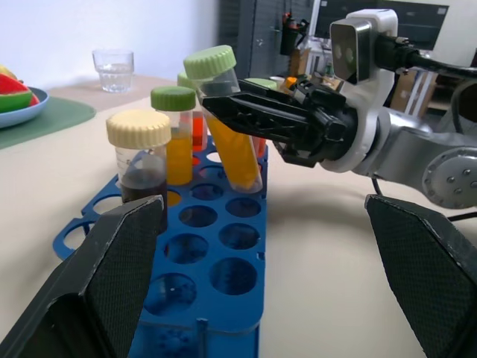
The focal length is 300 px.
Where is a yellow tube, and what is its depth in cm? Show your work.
Position in the image: (226, 141)
Edges: (220, 156), (253, 144)
Apparent span = sqrt((253 - 220)^2 + (156 - 144)^2) = 35 px
Actual span ≈ 2.9 cm
Distance from the camera = focal length * actual span / apparent span = 300 * 2.9 / 35 = 24.9 cm
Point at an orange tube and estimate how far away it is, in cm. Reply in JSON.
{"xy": [177, 145], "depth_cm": 24.3}
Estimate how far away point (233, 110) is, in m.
0.203
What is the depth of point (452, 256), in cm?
6.2
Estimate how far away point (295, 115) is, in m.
0.215
